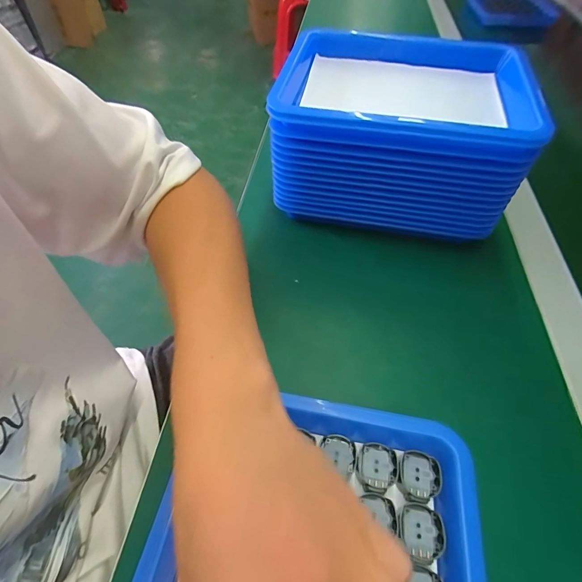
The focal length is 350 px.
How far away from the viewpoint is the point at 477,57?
14.21 inches

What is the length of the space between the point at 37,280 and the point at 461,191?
12.82 inches

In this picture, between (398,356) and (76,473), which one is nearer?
(76,473)

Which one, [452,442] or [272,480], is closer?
[272,480]

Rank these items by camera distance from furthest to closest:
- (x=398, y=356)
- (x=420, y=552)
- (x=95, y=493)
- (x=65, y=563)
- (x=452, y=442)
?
(x=398, y=356)
(x=95, y=493)
(x=65, y=563)
(x=452, y=442)
(x=420, y=552)

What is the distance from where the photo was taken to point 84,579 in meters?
0.252

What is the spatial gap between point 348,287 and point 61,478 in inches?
11.35

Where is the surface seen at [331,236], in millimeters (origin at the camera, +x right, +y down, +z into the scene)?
(42, -56, 366)

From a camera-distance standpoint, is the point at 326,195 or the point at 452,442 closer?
the point at 452,442

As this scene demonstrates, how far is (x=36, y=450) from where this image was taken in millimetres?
230

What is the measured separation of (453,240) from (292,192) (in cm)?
16.2

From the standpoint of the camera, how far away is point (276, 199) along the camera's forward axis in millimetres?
356

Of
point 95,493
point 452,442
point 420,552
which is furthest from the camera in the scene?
point 95,493

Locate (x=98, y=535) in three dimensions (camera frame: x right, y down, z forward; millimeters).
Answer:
(-145, 184, 265)

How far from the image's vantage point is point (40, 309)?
0.775ft

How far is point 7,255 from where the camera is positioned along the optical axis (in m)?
0.207

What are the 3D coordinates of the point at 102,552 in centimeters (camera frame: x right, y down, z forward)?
(-13.8, 19.1, 25.9)

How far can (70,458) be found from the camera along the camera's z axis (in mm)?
246

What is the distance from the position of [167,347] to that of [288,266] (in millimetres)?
164

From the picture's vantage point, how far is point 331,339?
0.395 m

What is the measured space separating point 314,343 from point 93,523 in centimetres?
24.9

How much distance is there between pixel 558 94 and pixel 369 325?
3.681 feet

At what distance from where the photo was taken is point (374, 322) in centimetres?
37.9
